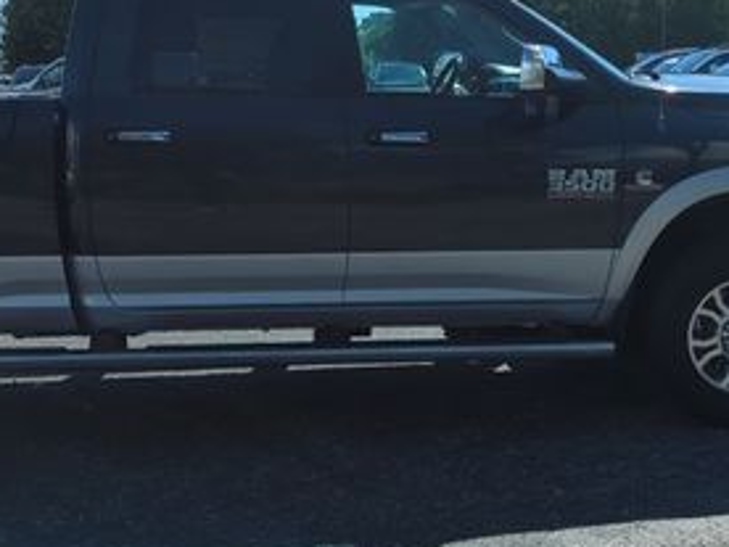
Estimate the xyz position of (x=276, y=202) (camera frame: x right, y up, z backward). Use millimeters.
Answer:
(-366, 294, -5591)

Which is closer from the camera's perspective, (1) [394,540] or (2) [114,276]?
(1) [394,540]

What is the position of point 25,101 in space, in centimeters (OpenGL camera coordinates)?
(-139, 70, -550)

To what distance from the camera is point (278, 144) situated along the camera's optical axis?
18.3 ft

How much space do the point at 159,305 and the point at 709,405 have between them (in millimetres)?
2390

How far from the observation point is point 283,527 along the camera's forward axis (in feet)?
16.0

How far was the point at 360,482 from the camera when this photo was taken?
5.36 metres

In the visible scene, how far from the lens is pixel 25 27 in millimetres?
52862

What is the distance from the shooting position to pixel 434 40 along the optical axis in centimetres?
584

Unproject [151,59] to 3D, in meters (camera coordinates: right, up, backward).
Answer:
(-0.89, 0.89, -5.63)

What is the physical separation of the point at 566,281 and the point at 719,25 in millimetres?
47044

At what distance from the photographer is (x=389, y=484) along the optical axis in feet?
17.4

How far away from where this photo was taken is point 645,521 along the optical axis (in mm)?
4910

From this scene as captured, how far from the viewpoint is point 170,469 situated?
18.2 ft

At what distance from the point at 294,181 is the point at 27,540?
1.80 metres

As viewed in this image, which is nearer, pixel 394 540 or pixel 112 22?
pixel 394 540

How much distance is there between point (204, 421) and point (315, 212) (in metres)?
1.24

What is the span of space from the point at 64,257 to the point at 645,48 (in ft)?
159

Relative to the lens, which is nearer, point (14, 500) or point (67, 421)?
point (14, 500)

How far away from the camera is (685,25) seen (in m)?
50.4

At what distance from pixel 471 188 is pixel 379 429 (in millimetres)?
1186
